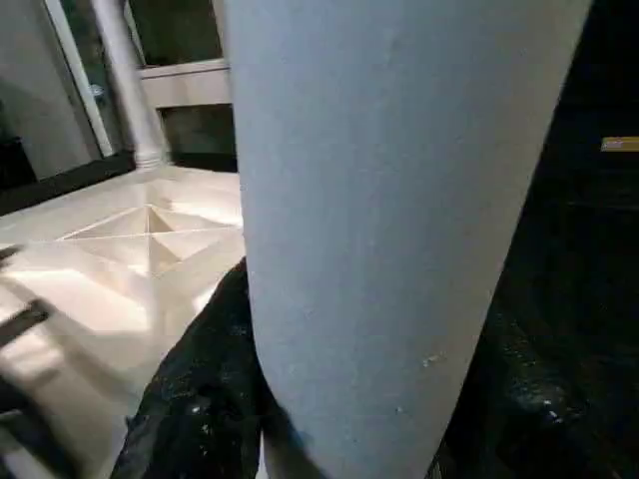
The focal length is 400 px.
Pixel x=447, y=114 has a depth from the camera of 4 cm.
Looking through the camera, pixel x=399, y=317 is about 6 cm away.
Measured from the camera, the loose leg seen at x=398, y=200 is 5 cm away.
The distance separating the loose leg seen at x=398, y=200 and pixel x=447, y=114 is roughly 1 cm.
From the camera's viewpoint, the closer of pixel x=391, y=451 and pixel x=428, y=193 is pixel x=428, y=193.
The image puts pixel x=407, y=108 at a depth of 4 cm.
In this image, the depth of pixel x=381, y=368 is roughly 6 cm.
